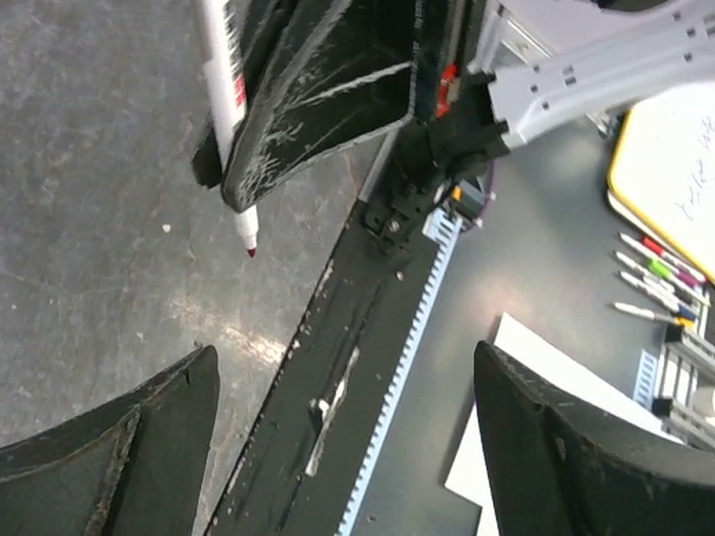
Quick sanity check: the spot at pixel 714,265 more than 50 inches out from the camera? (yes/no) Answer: No.
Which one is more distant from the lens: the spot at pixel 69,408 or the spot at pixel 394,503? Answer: The spot at pixel 394,503.
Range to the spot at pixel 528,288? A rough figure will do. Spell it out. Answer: Twenty-seven inches.
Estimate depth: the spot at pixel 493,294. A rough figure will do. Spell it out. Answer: Twenty-five inches.
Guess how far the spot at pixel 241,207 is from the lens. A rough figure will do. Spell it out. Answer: Seven inches.
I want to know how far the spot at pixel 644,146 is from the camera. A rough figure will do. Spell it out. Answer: Thirty-two inches.
